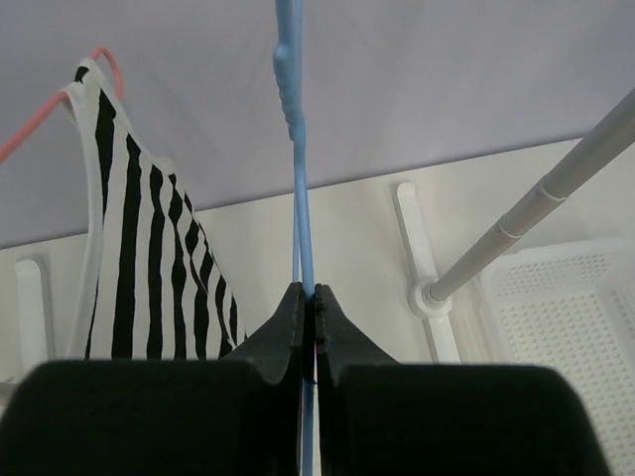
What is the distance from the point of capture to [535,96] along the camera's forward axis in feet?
1.766

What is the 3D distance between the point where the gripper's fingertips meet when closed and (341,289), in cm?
40.8

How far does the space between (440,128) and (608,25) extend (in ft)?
0.703

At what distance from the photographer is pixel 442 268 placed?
0.573 m

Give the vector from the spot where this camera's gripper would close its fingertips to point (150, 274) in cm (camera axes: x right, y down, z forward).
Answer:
(-11.9, 0.4, 12.7)

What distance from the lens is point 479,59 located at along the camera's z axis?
440mm

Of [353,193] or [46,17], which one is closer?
[46,17]

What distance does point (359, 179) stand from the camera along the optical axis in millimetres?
625

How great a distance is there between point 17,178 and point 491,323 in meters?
0.565

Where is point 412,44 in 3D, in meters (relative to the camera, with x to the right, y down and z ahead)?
(0.096, -0.203, 0.394)

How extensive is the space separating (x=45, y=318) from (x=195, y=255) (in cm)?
28.1

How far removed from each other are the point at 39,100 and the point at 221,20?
181 millimetres

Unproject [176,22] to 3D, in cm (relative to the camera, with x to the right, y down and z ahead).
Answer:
(-11.6, -17.8, 31.0)

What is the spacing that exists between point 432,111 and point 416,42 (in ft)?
0.427

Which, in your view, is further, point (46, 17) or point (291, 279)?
point (291, 279)

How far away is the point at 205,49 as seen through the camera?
34.0cm

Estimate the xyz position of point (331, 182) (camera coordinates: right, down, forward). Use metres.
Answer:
(0.021, -0.094, 0.620)

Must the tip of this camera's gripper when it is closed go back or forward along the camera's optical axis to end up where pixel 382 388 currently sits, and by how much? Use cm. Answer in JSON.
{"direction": "back", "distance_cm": 11.7}

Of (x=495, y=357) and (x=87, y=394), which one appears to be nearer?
(x=87, y=394)

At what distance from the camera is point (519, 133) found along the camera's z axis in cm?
62.5

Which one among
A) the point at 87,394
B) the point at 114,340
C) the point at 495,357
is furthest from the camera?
the point at 495,357

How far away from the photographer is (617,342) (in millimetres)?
534

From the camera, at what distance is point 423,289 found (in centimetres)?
52.9

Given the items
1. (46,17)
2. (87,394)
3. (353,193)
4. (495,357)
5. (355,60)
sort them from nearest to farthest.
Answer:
(87,394), (46,17), (355,60), (495,357), (353,193)

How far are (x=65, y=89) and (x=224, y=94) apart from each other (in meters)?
0.197

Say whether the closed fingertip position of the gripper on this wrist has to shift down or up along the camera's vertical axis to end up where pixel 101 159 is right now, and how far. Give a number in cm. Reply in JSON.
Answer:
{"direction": "up", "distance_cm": 7.0}

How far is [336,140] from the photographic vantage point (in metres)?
0.515
